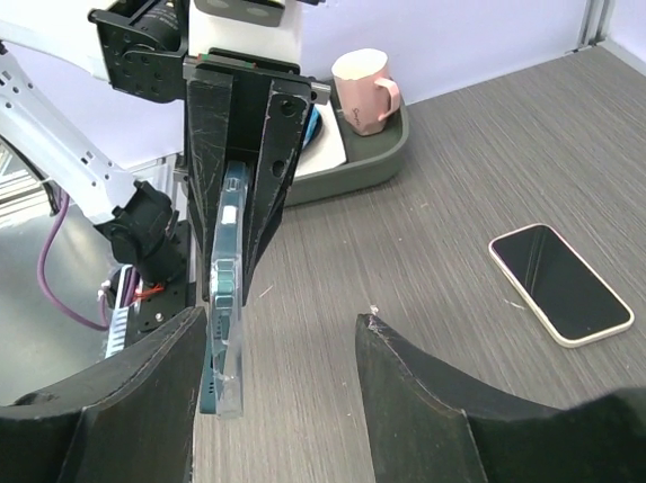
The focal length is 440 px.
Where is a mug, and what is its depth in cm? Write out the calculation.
Location: (369, 95)
Opposite edges: (354, 51), (381, 130)
Apparent size = sqrt((381 - 354)^2 + (130 - 51)^2) = 83 px
Physical size ≈ 12.4 cm
Depth = focal length * physical size / apparent size = 440 * 12.4 / 83 = 65.7 cm
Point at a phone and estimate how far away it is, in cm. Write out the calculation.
Location: (576, 306)
Opposite edges: (507, 233), (605, 337)
Apparent size = sqrt((605 - 507)^2 + (337 - 233)^2) = 143 px
Physical size ≈ 15.2 cm
Depth = focal length * physical size / apparent size = 440 * 15.2 / 143 = 46.8 cm
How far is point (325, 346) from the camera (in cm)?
50.4
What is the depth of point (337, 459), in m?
0.423
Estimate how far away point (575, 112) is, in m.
0.629
